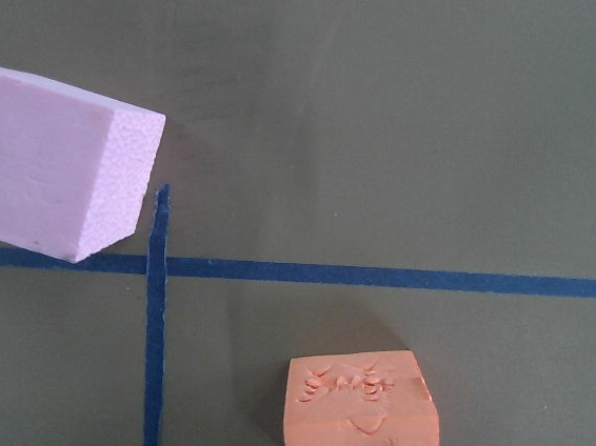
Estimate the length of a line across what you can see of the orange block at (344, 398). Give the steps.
True size ≈ 6.2 cm
Opposite edges: (285, 398), (432, 398)
Size in pixels = 432 - 285 = 147 px
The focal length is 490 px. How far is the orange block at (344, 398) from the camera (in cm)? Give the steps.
Depth = focal length · true size / size in pixels = 490 · 6.2 / 147 = 20.7 cm
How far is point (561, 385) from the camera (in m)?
0.254
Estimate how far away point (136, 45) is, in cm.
23.0
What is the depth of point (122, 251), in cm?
24.0
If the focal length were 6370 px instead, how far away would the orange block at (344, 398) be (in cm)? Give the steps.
Depth = focal length · true size / size in pixels = 6370 · 6.2 / 147 = 268.7 cm
